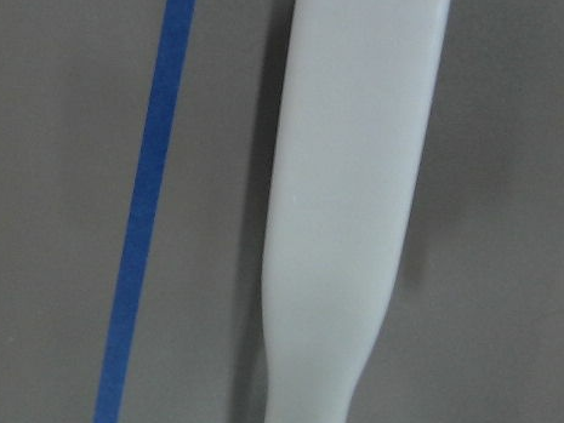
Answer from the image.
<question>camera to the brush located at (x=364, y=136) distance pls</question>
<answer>0.158 m.</answer>
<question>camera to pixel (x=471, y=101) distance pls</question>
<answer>0.199 m.</answer>
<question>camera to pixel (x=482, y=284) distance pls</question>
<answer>0.215 m.</answer>
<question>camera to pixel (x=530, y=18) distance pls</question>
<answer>0.191 m.</answer>
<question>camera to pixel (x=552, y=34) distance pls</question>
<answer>0.192 m.</answer>
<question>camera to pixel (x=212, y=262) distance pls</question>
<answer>0.216 m.</answer>
